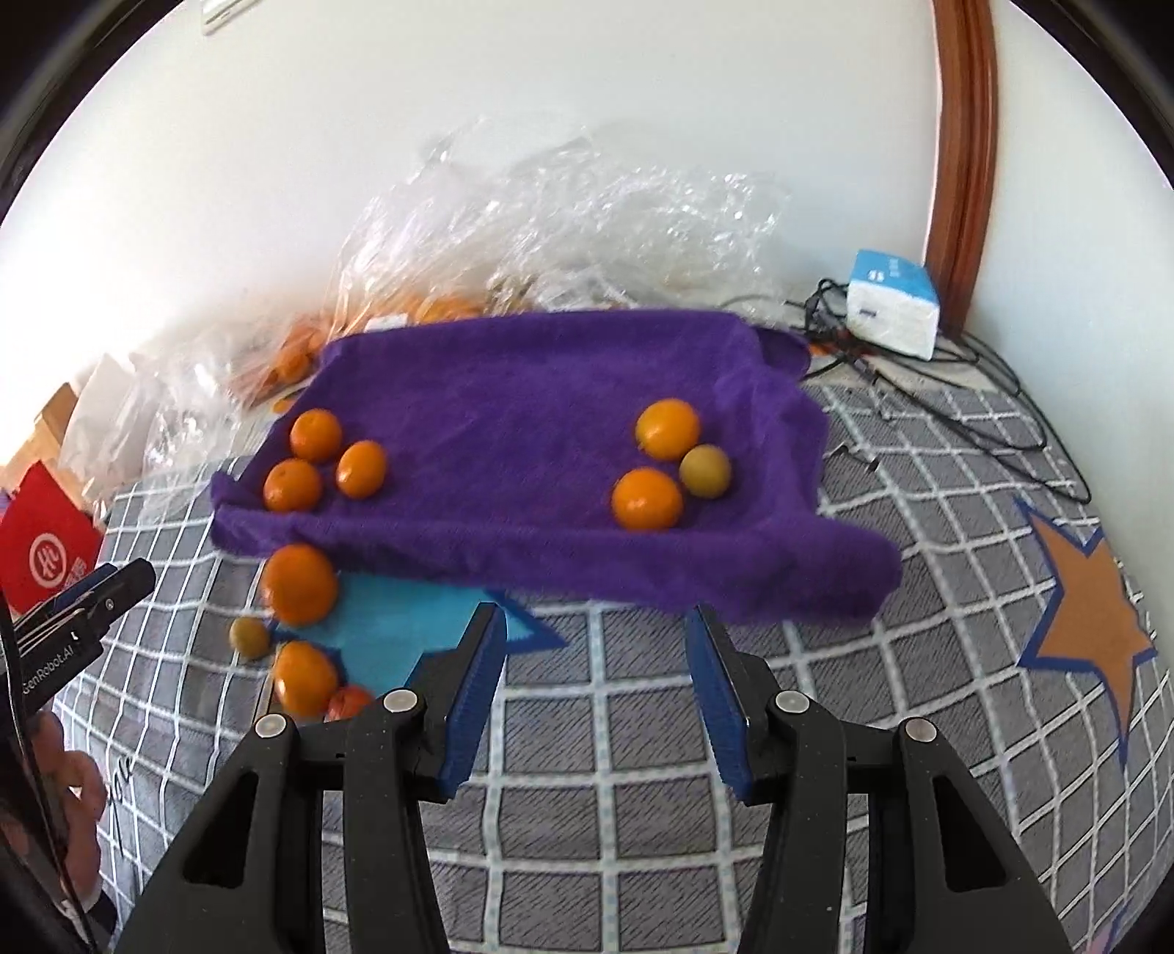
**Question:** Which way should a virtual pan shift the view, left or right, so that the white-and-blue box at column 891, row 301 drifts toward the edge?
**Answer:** left

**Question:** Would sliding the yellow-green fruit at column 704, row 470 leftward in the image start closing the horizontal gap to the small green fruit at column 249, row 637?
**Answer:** yes

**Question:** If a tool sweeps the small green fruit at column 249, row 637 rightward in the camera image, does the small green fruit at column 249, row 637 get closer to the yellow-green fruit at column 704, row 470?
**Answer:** yes

